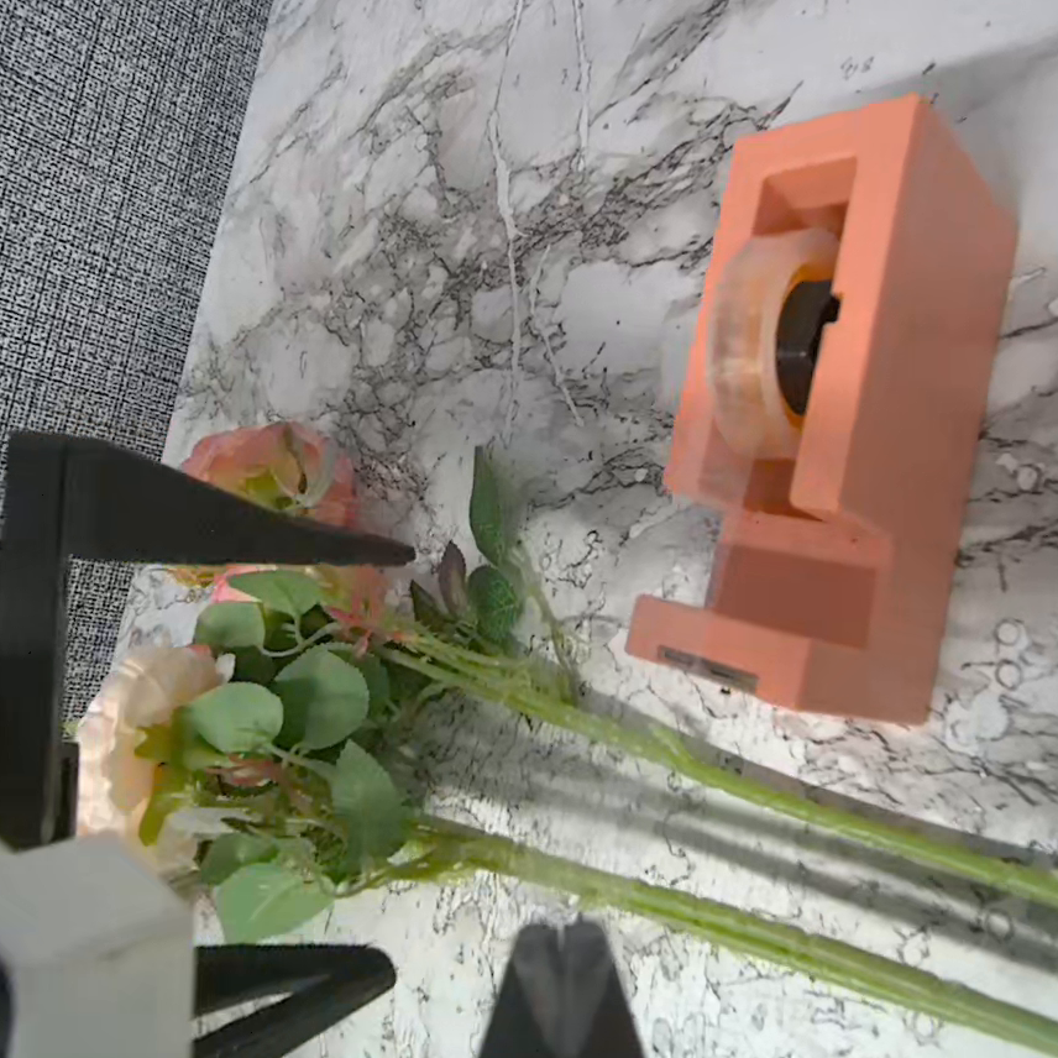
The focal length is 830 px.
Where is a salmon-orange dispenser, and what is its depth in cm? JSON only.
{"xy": [859, 273], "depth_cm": 16.3}
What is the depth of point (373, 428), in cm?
40.9
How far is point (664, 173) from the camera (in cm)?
29.8
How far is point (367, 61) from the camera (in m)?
0.514
